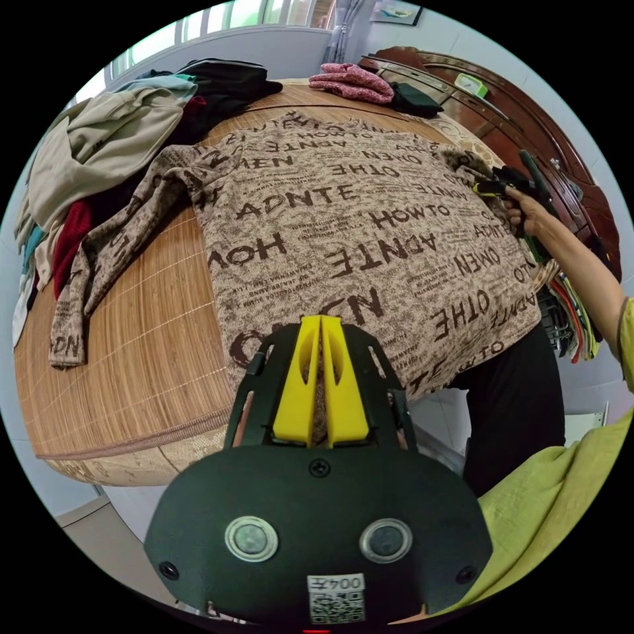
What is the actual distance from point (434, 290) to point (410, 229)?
0.116 m

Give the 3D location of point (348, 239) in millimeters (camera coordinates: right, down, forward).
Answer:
(41, -120, 249)

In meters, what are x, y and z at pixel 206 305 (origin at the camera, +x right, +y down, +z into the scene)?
(-0.141, -0.022, 0.205)

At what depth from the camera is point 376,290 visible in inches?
9.14

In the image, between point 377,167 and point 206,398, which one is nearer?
point 206,398

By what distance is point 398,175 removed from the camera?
31.9 centimetres

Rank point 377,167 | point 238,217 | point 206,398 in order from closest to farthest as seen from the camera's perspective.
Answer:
point 206,398 < point 238,217 < point 377,167

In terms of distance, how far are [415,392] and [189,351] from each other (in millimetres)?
309

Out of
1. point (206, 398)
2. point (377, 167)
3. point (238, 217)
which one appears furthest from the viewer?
point (377, 167)

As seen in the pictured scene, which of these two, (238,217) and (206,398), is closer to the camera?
(206,398)

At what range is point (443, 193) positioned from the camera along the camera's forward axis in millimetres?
328

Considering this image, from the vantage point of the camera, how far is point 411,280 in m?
0.242

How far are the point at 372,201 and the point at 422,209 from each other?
0.115 m

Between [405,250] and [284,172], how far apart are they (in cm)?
25.9

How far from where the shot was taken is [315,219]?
0.252 m

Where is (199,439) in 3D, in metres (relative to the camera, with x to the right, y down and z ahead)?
(-0.142, 0.137, 0.166)

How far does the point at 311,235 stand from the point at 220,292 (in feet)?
0.469

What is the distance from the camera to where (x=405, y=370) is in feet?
0.706

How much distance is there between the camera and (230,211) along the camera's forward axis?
0.227 meters

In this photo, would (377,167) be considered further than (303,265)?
Yes

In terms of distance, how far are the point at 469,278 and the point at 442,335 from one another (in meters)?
0.137

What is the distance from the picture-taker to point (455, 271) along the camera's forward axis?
0.260m

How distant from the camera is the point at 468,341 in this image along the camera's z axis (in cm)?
25.7
